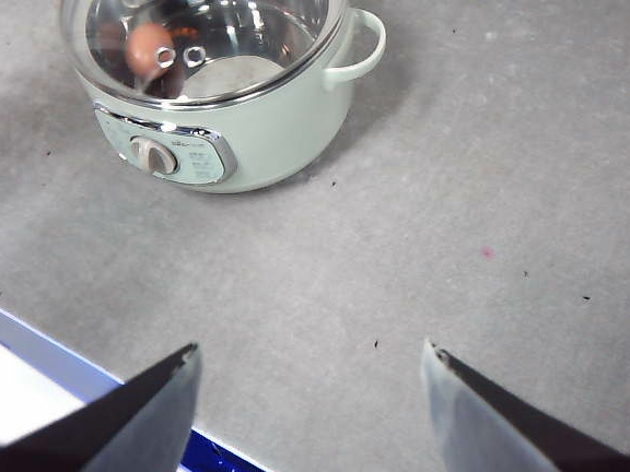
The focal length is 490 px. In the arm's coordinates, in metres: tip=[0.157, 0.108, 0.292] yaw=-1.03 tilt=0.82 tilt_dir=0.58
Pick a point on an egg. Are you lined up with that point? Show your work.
Egg: at (148, 45)
Going straight down, the gripper lands at: (328, 450)
Error right in the picture: about -0.165 m
Error up in the picture: about 0.335 m
Picture right, in the arm's axes = (cos(yaw), sin(yaw)) = (cos(-1.03), sin(-1.03)) = (0.515, -0.857)
Picture up, in the arm's axes = (-sin(yaw), cos(yaw)) = (0.857, 0.515)
Move = error right * picture right + error up * picture up = -0.165 * (0.515, -0.857) + 0.335 * (0.857, 0.515) = (0.202, 0.314) m
Target = tip + move = (0.157, 0.108) + (0.202, 0.314) = (0.359, 0.422) m
Distance to move = sqrt(0.202^2 + 0.314^2) = 0.373 m
Lined up (within 0.02 m)? 0.373 >= 0.02, so no
